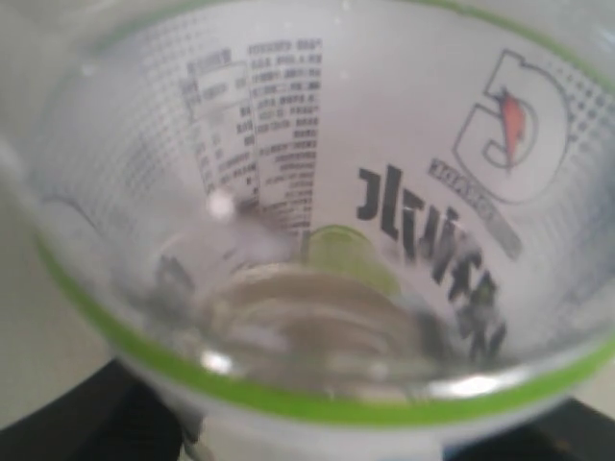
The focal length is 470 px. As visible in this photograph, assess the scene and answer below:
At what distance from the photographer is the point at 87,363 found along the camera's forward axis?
6.68 inches

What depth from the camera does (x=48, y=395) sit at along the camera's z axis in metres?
0.162

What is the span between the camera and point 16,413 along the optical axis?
15.7cm

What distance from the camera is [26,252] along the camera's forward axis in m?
0.191

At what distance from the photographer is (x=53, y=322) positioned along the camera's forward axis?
17.7 centimetres

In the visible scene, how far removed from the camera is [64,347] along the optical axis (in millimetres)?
172

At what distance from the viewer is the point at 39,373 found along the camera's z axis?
0.165 meters
